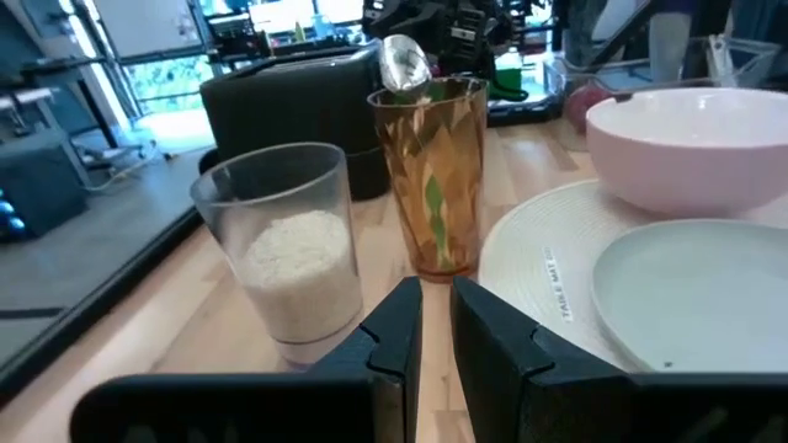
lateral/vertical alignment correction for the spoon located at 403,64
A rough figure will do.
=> Left by 0.01 m and up by 0.07 m.
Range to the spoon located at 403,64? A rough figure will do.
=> 0.32 m.
